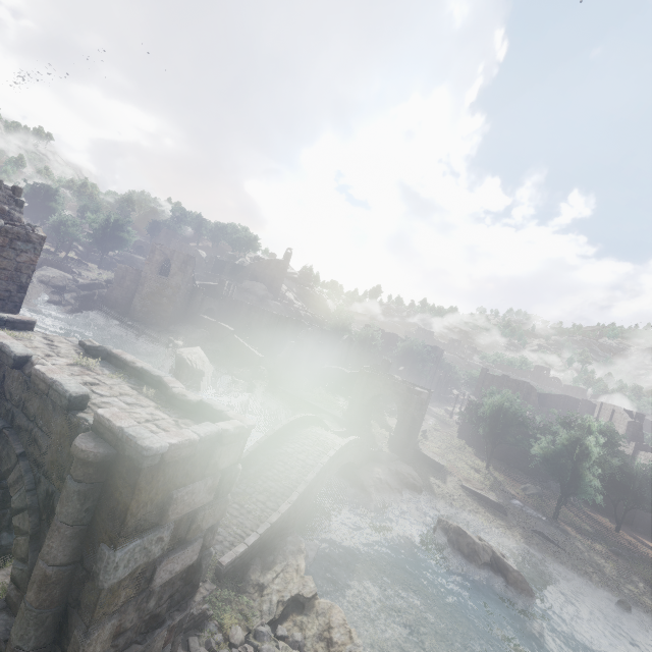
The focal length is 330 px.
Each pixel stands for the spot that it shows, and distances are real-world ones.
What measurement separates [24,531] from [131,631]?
8.18ft

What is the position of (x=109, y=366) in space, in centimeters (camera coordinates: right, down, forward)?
(-559, 104, 842)

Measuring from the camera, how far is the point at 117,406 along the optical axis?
6.29m

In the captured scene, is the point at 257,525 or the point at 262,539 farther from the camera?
the point at 257,525

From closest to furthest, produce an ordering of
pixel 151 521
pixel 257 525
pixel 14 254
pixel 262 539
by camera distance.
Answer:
1. pixel 151 521
2. pixel 14 254
3. pixel 262 539
4. pixel 257 525

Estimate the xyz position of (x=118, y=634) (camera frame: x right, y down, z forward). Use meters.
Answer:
(-3.35, 4.99, 5.27)

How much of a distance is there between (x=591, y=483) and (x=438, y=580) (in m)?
16.1

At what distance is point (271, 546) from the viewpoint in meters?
14.3

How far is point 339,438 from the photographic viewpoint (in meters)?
23.2

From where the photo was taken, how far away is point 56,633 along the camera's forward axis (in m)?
4.95

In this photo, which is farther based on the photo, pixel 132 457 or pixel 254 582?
pixel 254 582

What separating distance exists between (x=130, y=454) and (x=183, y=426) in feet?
5.48

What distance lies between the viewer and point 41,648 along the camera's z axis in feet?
15.9

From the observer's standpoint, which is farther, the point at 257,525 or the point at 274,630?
the point at 257,525

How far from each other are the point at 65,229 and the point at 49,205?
1104cm

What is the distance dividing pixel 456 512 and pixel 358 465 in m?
9.85

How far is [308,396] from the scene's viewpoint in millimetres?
38844

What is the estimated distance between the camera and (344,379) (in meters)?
48.0

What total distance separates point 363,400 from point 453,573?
17.2 metres

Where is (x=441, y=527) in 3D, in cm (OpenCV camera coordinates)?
(789, 1372, 2223)

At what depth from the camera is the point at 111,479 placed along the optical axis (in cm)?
490

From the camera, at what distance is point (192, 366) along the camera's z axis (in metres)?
34.1

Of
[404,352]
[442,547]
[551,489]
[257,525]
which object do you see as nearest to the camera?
[257,525]
